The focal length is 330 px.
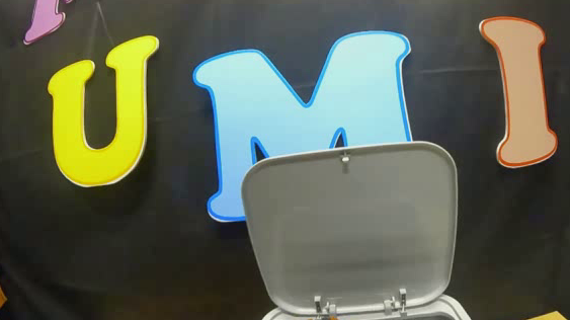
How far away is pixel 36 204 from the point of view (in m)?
0.622

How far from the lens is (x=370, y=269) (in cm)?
28.5

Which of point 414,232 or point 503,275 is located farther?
point 503,275

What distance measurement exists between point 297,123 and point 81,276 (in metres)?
0.649

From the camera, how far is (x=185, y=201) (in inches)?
21.85

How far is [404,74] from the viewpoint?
1.532ft

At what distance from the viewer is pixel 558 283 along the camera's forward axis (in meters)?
0.486

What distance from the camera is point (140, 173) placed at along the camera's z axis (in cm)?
56.6

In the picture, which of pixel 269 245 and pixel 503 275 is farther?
pixel 503 275

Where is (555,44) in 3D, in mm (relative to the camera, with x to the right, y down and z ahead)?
(484, -272, 430)

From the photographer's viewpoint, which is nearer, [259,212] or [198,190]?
[259,212]

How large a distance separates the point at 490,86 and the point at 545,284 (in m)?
0.478

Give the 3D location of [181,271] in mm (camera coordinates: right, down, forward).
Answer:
(-202, 235, 585)

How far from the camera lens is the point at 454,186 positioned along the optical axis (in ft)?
0.839

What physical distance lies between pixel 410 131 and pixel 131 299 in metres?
0.684

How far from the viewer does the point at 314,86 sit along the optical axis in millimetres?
494

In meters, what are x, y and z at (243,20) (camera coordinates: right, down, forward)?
(-0.072, -0.268, 0.516)

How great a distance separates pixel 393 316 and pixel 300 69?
0.404m

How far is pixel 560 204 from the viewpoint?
1.538ft

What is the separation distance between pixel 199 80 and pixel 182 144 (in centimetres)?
12.3

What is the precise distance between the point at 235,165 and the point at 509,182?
1.496 feet
